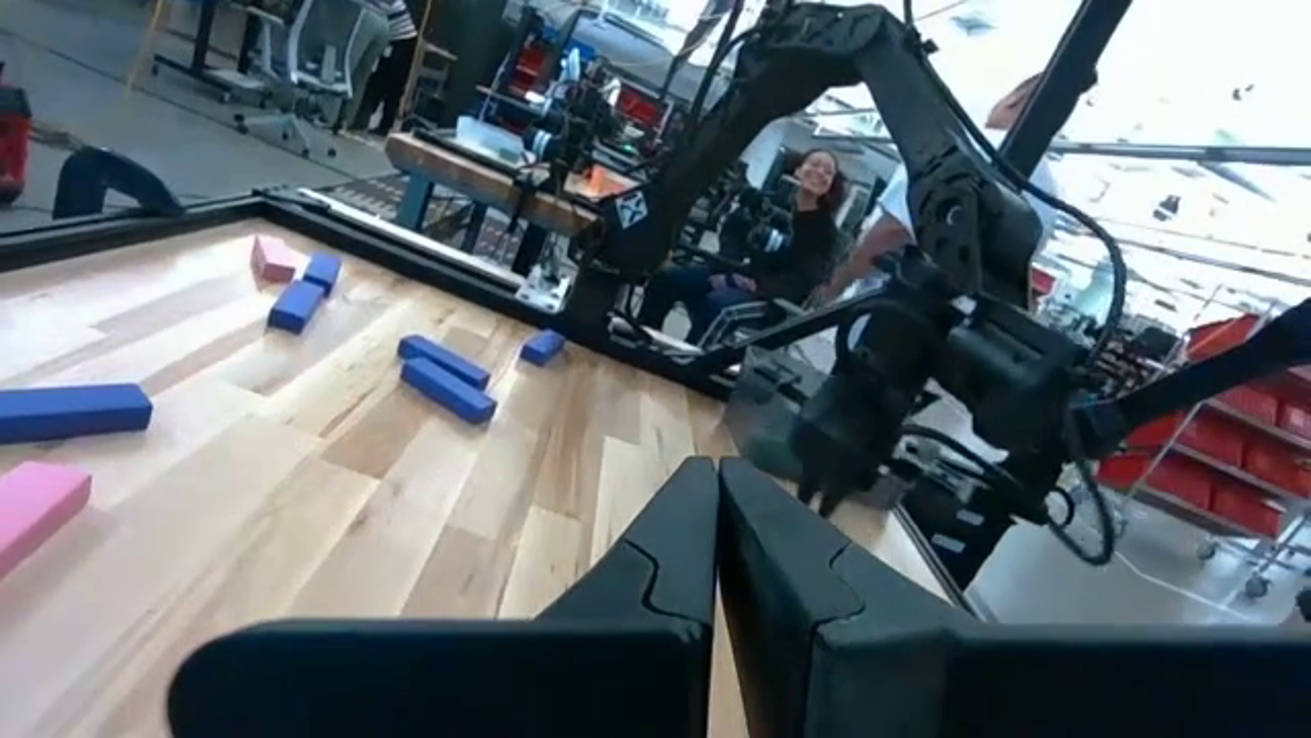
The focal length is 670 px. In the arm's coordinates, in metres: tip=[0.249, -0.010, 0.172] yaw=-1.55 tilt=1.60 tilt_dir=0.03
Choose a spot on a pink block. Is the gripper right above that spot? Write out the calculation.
Pink block: at (44, 488)
Where the gripper would land: below the picture
Gap right in the picture ≈ -0.216 m
Gap up in the picture ≈ 0.145 m
Picture right, in the arm's axes = (cos(yaw), sin(yaw)) = (cos(-1.55), sin(-1.55)) = (0.021, -1.000)
Picture up, in the arm's axes = (-sin(yaw), cos(yaw)) = (1.000, 0.021)
Move = gap right × picture right + gap up × picture up = -0.216 × (0.021, -1.000) + 0.145 × (1.000, 0.021) = (0.140, 0.219) m
New position = tip + move = (0.249, -0.010) + (0.140, 0.219) = (0.389, 0.209) m
Length of the move = √(0.140² + 0.219²) = 0.260 m
Lined up (within 0.02 m)? 0.260 ≥ 0.02, so no
